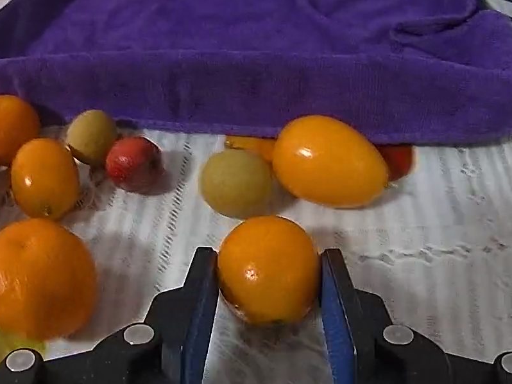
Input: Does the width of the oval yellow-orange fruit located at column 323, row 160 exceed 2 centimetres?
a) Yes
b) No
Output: a
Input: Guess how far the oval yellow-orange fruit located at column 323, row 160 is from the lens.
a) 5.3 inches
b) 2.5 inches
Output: a
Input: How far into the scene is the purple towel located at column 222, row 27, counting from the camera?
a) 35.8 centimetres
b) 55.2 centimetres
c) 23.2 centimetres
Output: c
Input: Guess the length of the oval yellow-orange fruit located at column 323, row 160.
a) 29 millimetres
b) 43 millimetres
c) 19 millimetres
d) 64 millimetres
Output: b
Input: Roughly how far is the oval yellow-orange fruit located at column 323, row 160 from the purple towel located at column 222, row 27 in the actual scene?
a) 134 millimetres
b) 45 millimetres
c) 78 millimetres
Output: a
